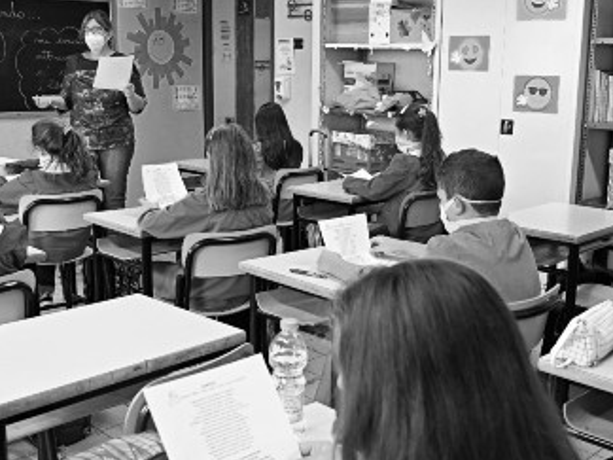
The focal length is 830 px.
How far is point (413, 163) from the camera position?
4471 millimetres

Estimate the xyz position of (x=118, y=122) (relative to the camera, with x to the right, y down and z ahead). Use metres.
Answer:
(-1.26, -0.72, 5.65)

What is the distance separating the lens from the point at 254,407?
4.31ft

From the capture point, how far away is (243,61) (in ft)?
29.8

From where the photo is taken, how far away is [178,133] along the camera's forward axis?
8458mm

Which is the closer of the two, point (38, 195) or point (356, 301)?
point (356, 301)

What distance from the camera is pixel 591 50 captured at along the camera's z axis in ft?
16.6

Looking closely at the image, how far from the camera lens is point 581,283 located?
3949 mm

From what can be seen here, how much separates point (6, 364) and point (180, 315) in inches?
18.8

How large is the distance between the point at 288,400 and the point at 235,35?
24.9 ft

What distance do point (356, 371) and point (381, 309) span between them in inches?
2.7

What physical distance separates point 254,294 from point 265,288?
215mm

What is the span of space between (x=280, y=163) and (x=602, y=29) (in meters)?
2.14

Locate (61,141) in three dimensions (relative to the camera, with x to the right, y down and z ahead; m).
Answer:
(-1.29, -0.47, 4.44)

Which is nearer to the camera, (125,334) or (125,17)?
(125,334)

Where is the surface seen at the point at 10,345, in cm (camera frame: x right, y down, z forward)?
(-69, 27, 195)

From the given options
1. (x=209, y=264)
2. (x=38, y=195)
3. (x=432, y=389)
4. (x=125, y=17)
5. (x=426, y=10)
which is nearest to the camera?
(x=432, y=389)

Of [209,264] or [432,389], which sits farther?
[209,264]

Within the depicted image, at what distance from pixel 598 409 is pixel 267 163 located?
3.18m

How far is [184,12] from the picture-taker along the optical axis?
8.26 metres

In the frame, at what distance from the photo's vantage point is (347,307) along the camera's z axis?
90 cm

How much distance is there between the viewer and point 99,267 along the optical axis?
437cm

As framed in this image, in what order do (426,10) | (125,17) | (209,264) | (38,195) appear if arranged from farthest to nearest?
1. (125,17)
2. (426,10)
3. (38,195)
4. (209,264)
